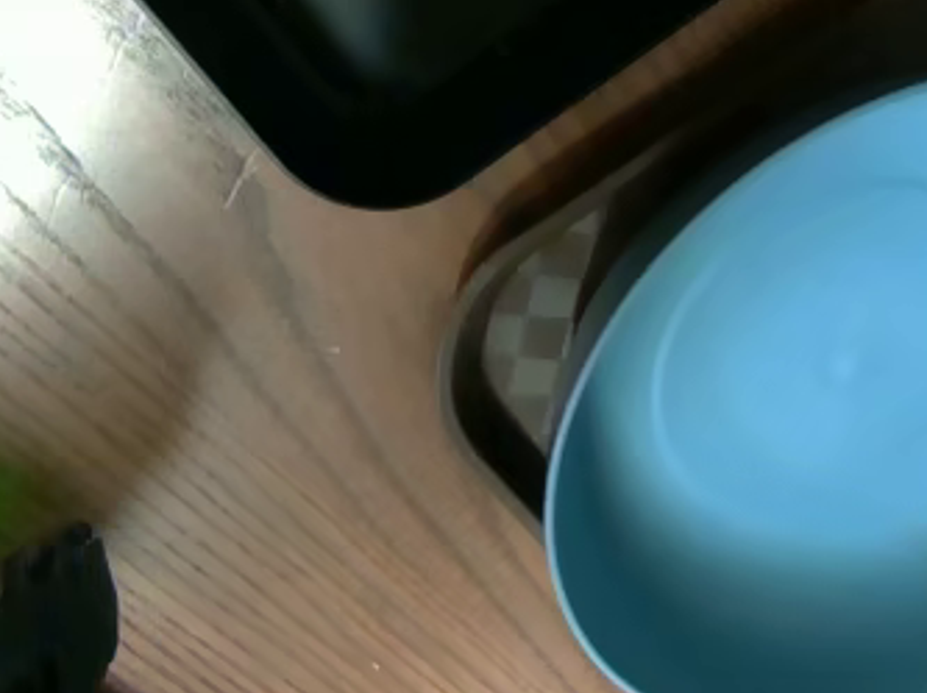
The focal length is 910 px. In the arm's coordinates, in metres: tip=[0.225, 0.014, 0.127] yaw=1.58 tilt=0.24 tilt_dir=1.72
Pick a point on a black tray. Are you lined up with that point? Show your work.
Black tray: at (402, 51)
Spot straight below the gripper: (407, 216)
Offset right in the image ~ 0.004 m
Offset up in the image ~ 0.026 m
Image right, in the arm's axes = (cos(yaw), sin(yaw)) = (cos(1.58), sin(1.58)) = (-0.009, 1.000)
Image up, in the arm's axes = (-sin(yaw), cos(yaw)) = (-1.000, -0.009)
Move = offset right * image right + offset up * image up = 0.004 * (-0.009, 1.000) + 0.026 * (-1.000, -0.009) = (-0.026, 0.004) m
Target = tip + move = (0.225, 0.014) + (-0.026, 0.004) = (0.199, 0.018) m
Distance to move = sqrt((-0.026)**2 + 0.004**2) = 0.026 m
Lined up (within 0.02 m)? 0.026 >= 0.02, so no
